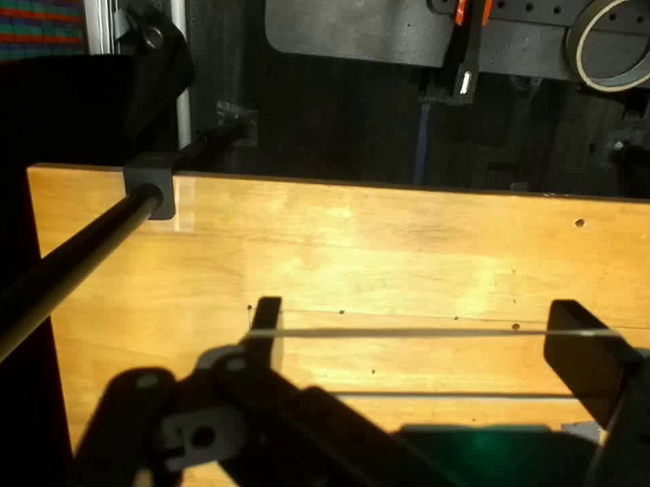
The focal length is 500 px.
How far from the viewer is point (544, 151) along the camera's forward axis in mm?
1177

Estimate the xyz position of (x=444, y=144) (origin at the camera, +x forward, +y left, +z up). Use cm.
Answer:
(118.3, -28.4, 23.6)

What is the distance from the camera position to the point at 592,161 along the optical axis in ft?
3.87

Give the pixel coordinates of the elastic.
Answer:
(395, 333)

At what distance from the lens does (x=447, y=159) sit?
1197mm

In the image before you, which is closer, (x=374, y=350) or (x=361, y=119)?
(x=374, y=350)

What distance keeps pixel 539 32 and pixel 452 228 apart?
22.0cm

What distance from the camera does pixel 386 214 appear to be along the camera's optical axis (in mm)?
511

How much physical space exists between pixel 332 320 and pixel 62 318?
12.14 inches

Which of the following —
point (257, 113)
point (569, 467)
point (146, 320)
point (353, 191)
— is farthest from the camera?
point (257, 113)

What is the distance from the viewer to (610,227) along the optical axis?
51.6 cm

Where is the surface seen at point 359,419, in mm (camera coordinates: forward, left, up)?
(89, -6, -32)

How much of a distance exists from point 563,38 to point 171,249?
1.525 feet

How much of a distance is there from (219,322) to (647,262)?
469 mm

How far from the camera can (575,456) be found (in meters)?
0.09

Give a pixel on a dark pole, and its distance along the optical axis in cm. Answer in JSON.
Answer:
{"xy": [91, 260], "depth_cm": 38.6}

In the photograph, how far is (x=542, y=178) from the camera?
1.20 meters

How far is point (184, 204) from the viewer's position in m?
0.51

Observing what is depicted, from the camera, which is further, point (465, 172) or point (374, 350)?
point (465, 172)
